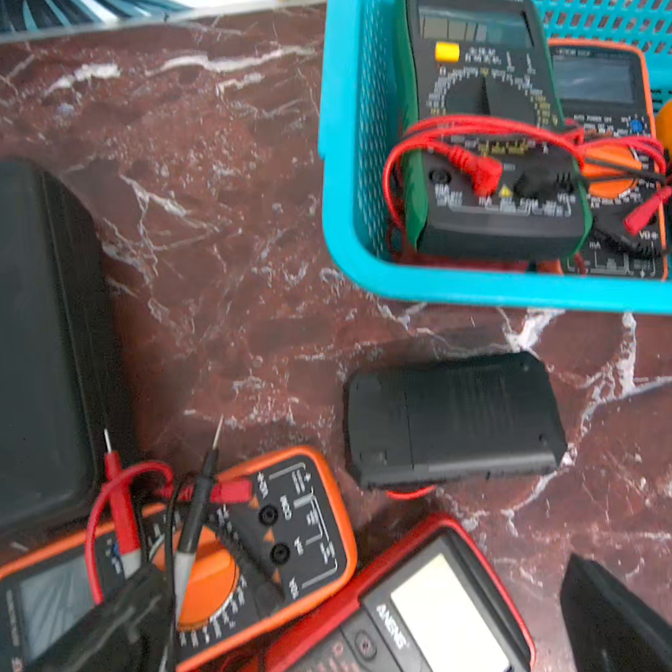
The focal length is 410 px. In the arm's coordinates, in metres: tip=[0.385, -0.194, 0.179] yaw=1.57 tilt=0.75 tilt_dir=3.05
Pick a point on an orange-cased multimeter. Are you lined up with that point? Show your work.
Orange-cased multimeter: at (276, 552)
Where the gripper would land if lowered vertically: (346, 515)
Gap right in the image ≈ -0.037 m
Gap up in the image ≈ -0.017 m
Image right, in the arm's axes = (cos(yaw), sin(yaw)) = (cos(1.57), sin(1.57)) = (0.001, 1.000)
Image up, in the arm's axes = (-sin(yaw), cos(yaw)) = (-1.000, 0.001)
Move = gap right × image right + gap up × image up = -0.037 × (0.001, 1.000) + (-0.017) × (-1.000, 0.001) = (0.017, -0.037) m
Target = tip + move = (0.385, -0.194) + (0.017, -0.037) = (0.402, -0.231) m
Length of the move = √(0.017² + (-0.037)²) = 0.041 m
Lined up (within 0.02 m)? 0.041 ≥ 0.02, so no
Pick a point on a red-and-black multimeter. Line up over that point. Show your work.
Red-and-black multimeter: at (415, 642)
Where the gripper would land if lowered vertically: (346, 515)
Gap right in the image ≈ 0.035 m
Gap up in the image ≈ -0.057 m
Image right, in the arm's axes = (cos(yaw), sin(yaw)) = (cos(1.57), sin(1.57)) = (0.001, 1.000)
Image up, in the arm's axes = (-sin(yaw), cos(yaw)) = (-1.000, 0.001)
Move = gap right × image right + gap up × image up = 0.035 × (0.001, 1.000) + (-0.057) × (-1.000, 0.001) = (0.057, 0.035) m
Target = tip + move = (0.385, -0.194) + (0.057, 0.035) = (0.442, -0.159) m
Length of the move = √(0.057² + 0.035²) = 0.067 m
Lined up before the move (within 0.02 m)? 0.067 ≥ 0.02, so no
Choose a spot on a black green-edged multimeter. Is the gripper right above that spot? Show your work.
Black green-edged multimeter: at (472, 42)
Where the gripper would land if lowered vertically: (346, 515)
Gap right in the image ≈ 0.062 m
Gap up in the image ≈ 0.228 m
Image right, in the arm's axes = (cos(yaw), sin(yaw)) = (cos(1.57), sin(1.57)) = (0.001, 1.000)
Image up, in the arm's axes = (-sin(yaw), cos(yaw)) = (-1.000, 0.001)
Move = gap right × image right + gap up × image up = 0.062 × (0.001, 1.000) + 0.228 × (-1.000, 0.001) = (-0.228, 0.062) m
Target = tip + move = (0.385, -0.194) + (-0.228, 0.062) = (0.157, -0.132) m
Length of the move = √((-0.228)² + 0.062²) = 0.236 m
Lined up (within 0.02 m)? 0.236 ≥ 0.02, so no
